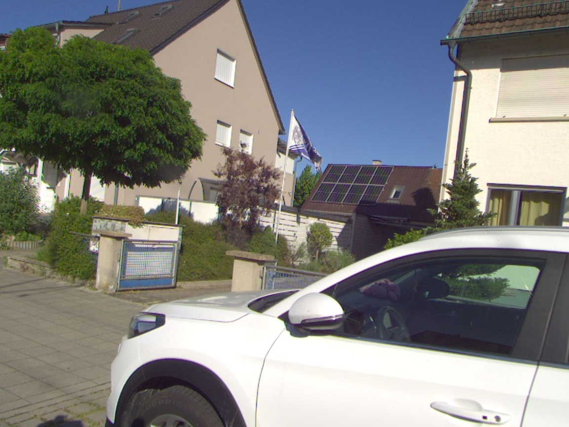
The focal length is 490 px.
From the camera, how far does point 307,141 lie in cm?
1422

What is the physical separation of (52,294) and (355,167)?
995 inches

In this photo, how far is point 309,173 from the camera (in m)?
38.0

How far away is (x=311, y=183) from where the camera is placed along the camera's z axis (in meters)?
37.2

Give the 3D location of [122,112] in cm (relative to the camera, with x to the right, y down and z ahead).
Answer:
(-288, -171, 887)

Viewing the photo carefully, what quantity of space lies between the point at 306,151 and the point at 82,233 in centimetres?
694

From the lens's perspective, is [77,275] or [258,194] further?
[258,194]

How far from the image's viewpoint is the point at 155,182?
436 inches

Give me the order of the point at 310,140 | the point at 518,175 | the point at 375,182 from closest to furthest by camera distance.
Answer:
the point at 518,175, the point at 310,140, the point at 375,182

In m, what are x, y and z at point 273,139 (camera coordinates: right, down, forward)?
(-0.54, -3.48, 24.42)

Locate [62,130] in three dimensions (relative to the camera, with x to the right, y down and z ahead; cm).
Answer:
(-384, -137, 864)

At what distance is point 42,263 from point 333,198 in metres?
21.6

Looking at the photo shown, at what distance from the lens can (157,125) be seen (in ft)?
31.2

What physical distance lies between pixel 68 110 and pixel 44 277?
9.87 ft

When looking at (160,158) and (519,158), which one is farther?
(519,158)

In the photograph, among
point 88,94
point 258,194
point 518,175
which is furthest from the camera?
point 258,194

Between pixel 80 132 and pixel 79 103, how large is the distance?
1.60ft

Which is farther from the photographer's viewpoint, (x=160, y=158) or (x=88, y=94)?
(x=160, y=158)

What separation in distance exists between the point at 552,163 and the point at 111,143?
8887 mm

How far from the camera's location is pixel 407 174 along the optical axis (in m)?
29.2

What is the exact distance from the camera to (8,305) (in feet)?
22.5

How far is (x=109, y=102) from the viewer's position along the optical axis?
8.75 m

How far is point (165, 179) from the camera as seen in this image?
446 inches
